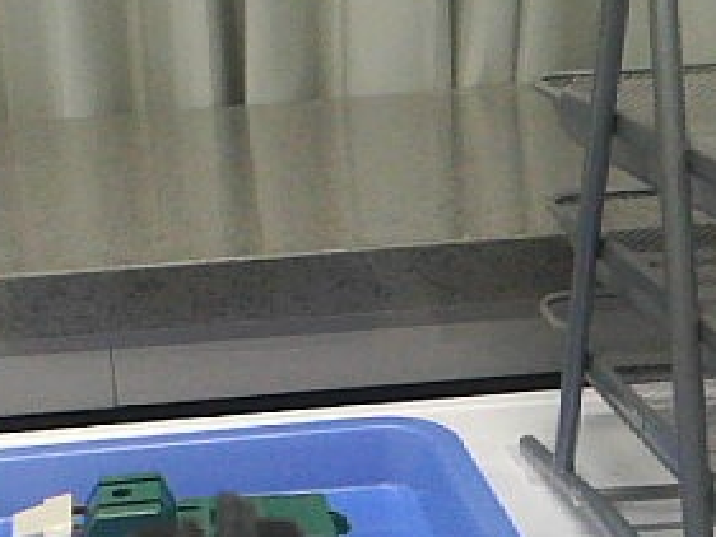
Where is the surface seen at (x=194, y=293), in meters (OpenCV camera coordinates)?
(-0.093, 0.014, 0.713)

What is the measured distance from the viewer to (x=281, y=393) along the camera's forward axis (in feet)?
2.45

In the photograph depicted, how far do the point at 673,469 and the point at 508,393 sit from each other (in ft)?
0.86

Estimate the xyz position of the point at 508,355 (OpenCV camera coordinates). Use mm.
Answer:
(88, 52, 757)

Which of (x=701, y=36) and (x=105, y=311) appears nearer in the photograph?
(x=105, y=311)

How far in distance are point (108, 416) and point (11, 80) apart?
67.0 centimetres

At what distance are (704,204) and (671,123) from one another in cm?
3.4

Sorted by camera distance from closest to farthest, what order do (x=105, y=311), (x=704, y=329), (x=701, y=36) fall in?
(x=704, y=329) → (x=105, y=311) → (x=701, y=36)

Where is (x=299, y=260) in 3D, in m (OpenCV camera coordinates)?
(-0.033, -0.004, 0.715)

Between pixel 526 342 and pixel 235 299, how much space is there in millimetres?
175

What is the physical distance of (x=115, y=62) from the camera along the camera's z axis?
1.31 meters

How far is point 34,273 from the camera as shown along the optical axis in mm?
699

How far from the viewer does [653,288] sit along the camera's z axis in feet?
1.64

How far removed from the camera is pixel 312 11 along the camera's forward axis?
1313 mm

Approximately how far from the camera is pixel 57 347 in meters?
0.71

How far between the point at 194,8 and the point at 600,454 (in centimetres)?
77.2

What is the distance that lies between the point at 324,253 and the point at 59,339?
0.16m

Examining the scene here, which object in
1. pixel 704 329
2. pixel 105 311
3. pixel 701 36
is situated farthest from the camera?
pixel 701 36

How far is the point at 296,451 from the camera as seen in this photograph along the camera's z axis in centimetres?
62.5

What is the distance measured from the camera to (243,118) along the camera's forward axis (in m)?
1.23

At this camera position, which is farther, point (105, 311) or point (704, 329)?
point (105, 311)

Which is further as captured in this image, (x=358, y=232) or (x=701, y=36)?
(x=701, y=36)

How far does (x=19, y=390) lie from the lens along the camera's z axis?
72.1 centimetres
